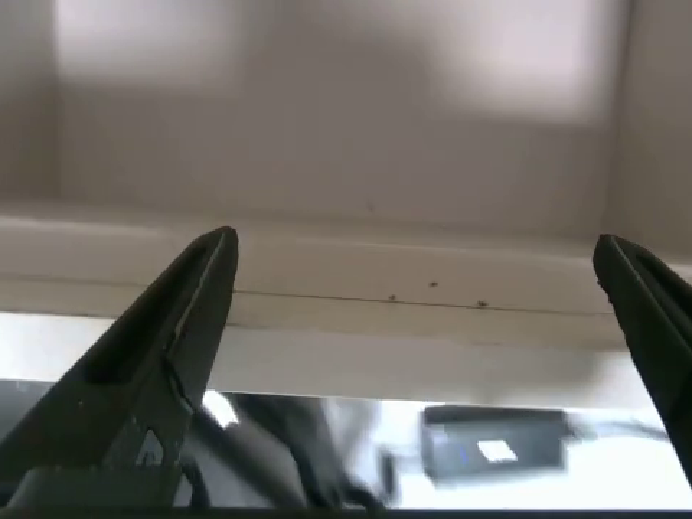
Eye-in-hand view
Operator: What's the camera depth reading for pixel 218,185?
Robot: 30 cm.
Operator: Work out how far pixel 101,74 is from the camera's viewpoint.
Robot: About 29 cm from the camera.
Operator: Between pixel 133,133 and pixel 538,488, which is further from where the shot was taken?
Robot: Pixel 538,488 is further away.
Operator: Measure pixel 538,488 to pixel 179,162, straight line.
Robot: It comes to 63 cm.
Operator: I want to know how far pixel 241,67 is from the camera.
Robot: 29 cm from the camera.
